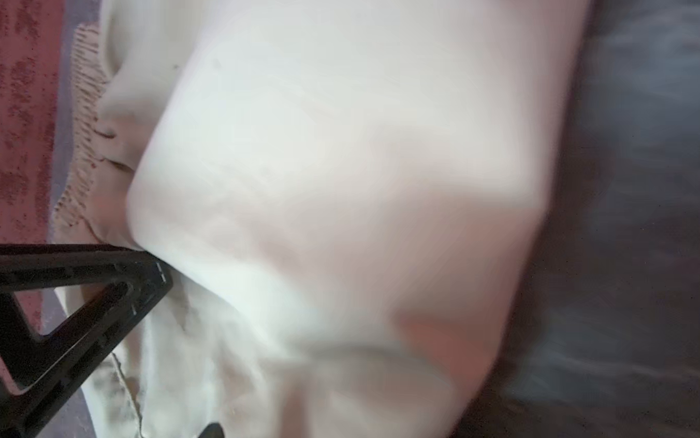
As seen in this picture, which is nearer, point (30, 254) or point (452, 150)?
point (452, 150)

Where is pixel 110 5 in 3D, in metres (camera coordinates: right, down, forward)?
(-0.124, -0.103, 0.174)

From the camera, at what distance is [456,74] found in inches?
2.88

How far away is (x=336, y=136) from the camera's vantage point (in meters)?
0.081

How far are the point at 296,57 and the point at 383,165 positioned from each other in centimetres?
3.3

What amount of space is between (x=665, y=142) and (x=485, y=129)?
0.104ft

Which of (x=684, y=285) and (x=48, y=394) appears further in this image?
(x=48, y=394)

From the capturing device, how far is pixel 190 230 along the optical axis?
0.336ft

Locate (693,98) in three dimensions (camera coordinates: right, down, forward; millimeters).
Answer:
(61, -20, 71)

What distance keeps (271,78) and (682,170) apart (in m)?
0.085

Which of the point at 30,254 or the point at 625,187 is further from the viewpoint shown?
the point at 30,254

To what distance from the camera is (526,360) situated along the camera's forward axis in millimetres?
82

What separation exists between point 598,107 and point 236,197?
84mm

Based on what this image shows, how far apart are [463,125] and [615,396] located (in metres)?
0.058

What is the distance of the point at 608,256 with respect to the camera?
7.6cm

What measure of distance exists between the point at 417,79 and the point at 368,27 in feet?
0.050

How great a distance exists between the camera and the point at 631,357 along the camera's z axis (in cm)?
7.2

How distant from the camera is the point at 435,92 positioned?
0.242ft

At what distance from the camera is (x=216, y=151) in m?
0.098

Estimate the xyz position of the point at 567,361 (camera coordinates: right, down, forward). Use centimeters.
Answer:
(4.6, 2.9, 7.8)

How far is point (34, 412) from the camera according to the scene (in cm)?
9.6
